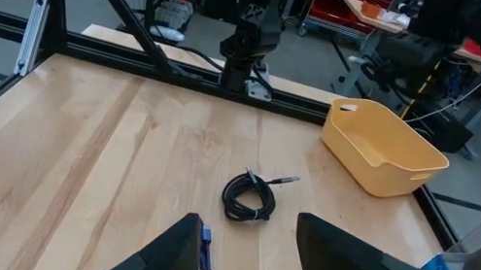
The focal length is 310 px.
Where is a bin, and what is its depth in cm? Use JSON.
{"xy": [382, 148], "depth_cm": 61.5}
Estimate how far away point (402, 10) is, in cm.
221.3
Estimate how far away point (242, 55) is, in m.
0.576
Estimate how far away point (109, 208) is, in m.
0.370
